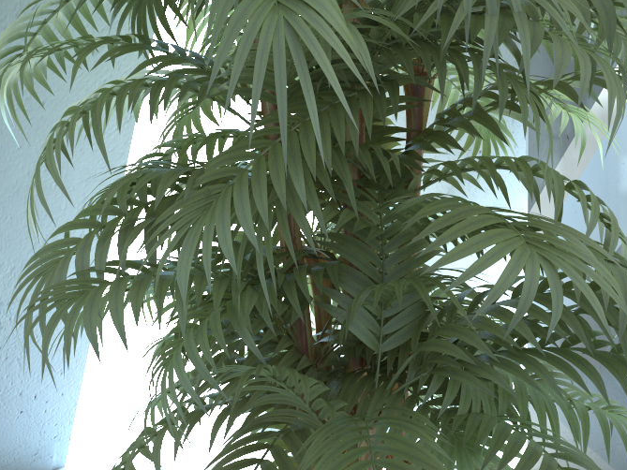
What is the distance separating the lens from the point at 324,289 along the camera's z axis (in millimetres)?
971

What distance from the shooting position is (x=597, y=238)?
221 centimetres

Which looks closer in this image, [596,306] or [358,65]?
[596,306]

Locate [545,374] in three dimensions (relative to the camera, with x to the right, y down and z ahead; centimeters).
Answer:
(24, 14, 87)

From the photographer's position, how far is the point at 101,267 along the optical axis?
860 mm

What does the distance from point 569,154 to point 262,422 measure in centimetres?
150

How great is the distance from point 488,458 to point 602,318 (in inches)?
10.6

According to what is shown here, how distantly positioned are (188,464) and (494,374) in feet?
6.99

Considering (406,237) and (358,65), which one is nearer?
(358,65)

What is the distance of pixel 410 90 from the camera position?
3.35 ft

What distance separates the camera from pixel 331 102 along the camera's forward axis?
0.92 metres

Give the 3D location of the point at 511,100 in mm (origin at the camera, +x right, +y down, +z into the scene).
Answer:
(223, -152, 946)

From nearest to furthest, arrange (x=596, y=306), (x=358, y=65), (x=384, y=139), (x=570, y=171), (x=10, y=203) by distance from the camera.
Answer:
(x=596, y=306)
(x=358, y=65)
(x=384, y=139)
(x=10, y=203)
(x=570, y=171)

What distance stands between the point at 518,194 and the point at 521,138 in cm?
16

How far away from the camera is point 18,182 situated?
1911 millimetres

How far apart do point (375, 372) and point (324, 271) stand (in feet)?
0.45

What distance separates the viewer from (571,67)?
7.30 feet

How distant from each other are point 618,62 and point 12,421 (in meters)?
2.25

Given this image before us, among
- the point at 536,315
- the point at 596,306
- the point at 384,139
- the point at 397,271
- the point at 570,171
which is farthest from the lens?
the point at 570,171

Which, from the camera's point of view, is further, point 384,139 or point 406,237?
point 384,139

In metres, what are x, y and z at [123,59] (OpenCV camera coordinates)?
(-0.42, -0.39, 1.81)

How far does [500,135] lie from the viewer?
92cm

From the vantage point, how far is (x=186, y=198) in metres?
0.83
